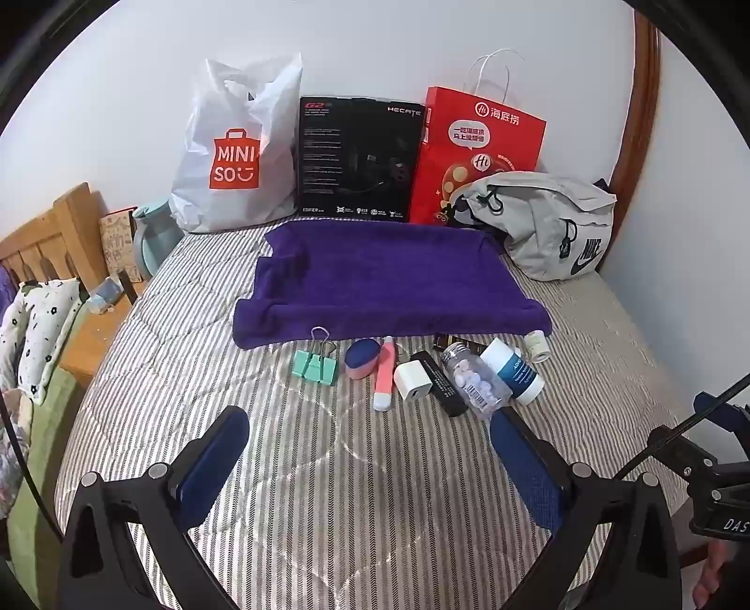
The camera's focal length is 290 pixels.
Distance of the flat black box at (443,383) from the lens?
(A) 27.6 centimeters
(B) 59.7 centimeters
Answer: A
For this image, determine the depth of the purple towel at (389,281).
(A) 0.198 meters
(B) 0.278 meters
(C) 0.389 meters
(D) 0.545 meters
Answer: C
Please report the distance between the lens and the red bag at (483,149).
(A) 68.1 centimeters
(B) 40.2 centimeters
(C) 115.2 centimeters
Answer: B
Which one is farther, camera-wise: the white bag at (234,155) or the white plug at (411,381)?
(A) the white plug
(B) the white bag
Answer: B
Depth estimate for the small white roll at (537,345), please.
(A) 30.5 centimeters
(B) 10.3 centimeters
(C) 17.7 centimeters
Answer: A
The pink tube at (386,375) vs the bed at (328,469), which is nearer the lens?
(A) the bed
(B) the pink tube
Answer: A
